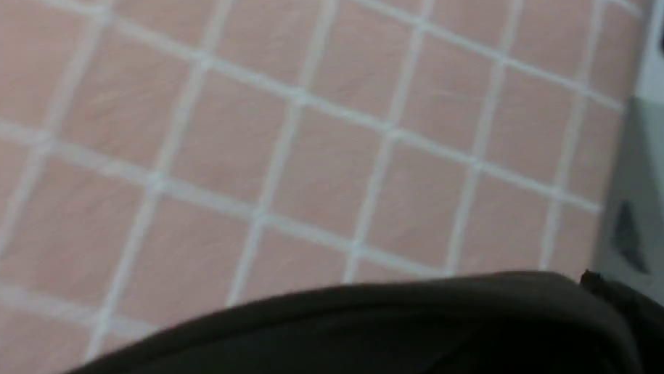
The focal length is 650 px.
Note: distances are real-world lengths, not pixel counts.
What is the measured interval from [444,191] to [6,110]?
0.529 ft

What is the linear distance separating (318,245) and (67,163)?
9.2 cm

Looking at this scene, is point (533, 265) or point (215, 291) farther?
point (533, 265)

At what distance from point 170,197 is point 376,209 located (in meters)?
0.077

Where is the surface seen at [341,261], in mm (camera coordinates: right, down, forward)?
(3, 28, 243)

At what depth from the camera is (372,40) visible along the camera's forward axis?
260 millimetres

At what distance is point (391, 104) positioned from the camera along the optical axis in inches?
10.14

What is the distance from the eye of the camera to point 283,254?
0.237 meters

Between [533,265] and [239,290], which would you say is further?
[533,265]

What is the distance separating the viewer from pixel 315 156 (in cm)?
24.6

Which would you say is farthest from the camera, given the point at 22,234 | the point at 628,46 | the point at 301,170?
the point at 628,46

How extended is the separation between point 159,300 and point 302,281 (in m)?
0.051

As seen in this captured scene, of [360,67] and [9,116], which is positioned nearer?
[9,116]

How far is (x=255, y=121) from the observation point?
241mm

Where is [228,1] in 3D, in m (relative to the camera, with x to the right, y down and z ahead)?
(-0.039, -0.070, 0.246)

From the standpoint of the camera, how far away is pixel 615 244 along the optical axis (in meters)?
0.279

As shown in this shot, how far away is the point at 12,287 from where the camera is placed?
8.28 inches

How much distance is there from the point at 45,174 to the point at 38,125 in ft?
0.055

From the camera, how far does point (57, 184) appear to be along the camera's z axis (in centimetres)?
21.9

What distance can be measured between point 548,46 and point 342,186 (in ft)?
0.374

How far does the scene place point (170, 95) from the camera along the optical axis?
0.767 feet

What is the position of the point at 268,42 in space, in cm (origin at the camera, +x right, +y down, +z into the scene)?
(-2.4, -5.5, 24.7)

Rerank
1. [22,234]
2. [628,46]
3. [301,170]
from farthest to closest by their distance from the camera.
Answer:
[628,46] → [301,170] → [22,234]
